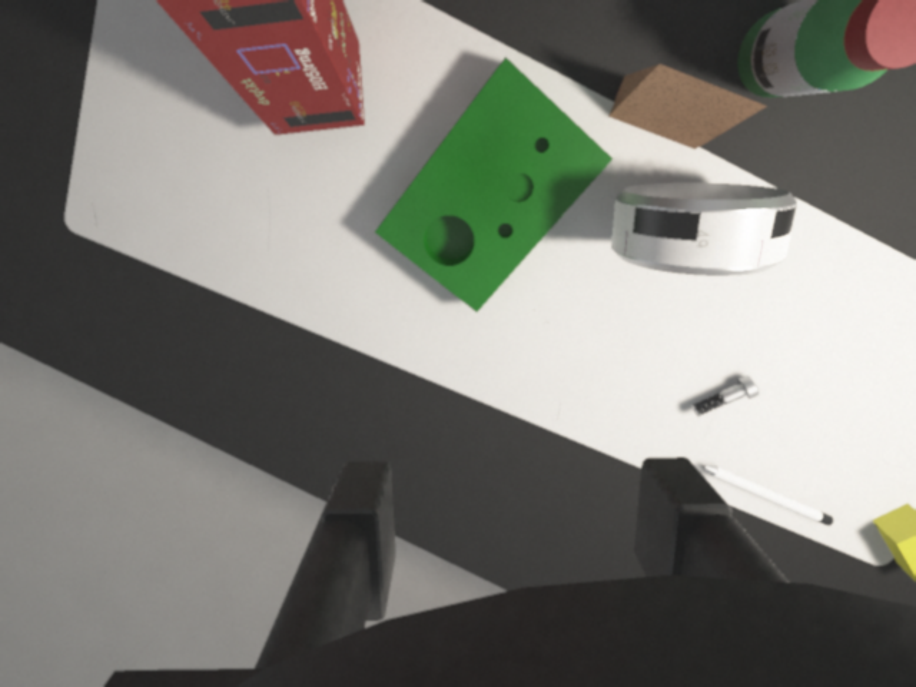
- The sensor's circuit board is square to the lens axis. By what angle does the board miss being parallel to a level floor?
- 23°
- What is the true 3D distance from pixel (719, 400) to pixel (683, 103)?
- 19.3 centimeters
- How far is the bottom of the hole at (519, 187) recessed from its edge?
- 0.3 centimeters
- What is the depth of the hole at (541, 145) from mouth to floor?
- 0.7 centimeters
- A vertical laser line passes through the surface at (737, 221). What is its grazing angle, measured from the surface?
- 90°
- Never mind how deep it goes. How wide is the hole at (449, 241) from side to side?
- 3.0 centimeters
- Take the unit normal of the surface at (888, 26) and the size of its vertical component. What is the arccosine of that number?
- 0°
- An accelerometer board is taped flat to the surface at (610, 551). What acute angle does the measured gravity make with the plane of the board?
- 90°
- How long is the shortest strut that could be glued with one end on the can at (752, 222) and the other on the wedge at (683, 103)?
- 1.9 centimeters
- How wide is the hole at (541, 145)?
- 0.8 centimeters
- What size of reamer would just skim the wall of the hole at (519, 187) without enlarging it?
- 1.6 centimeters
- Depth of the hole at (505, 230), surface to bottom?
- 0.9 centimeters
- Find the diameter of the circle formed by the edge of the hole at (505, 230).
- 0.9 centimeters
